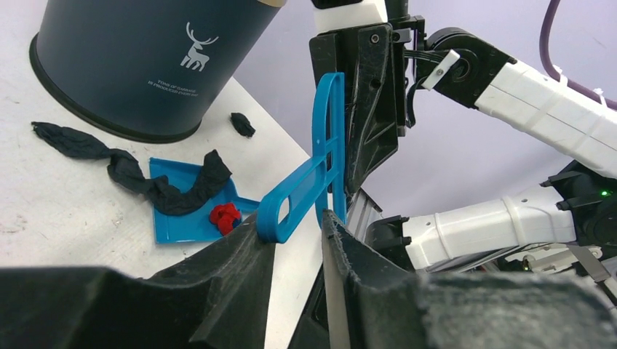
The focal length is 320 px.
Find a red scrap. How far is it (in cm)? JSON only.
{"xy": [224, 216], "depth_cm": 41.5}
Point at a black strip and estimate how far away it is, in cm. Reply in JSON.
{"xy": [167, 193], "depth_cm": 38.4}
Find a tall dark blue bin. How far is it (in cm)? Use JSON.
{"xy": [145, 65], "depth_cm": 34.6}
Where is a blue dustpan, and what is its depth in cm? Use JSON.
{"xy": [178, 225], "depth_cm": 38.8}
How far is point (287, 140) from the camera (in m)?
0.69
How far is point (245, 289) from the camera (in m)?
0.08
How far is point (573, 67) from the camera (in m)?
0.57
